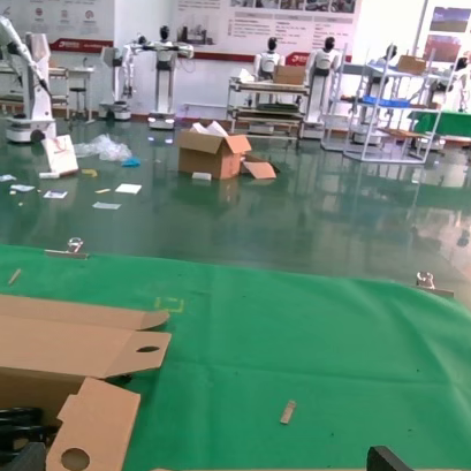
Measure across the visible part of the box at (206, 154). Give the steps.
Physical span ≈ 54.1 cm
Endpoints: (180, 153), (239, 157)
Apparent span = √((239 - 180)² + (157 - 153)²) = 59 px
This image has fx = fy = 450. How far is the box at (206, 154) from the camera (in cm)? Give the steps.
Depth = focal length × physical span / apparent span = 450 × 54.1 / 59 = 412.6 cm
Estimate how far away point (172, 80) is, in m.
5.77
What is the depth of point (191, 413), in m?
0.44
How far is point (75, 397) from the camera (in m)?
0.36
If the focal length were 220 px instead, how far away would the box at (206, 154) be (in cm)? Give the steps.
Depth = focal length × physical span / apparent span = 220 × 54.1 / 59 = 201.7 cm
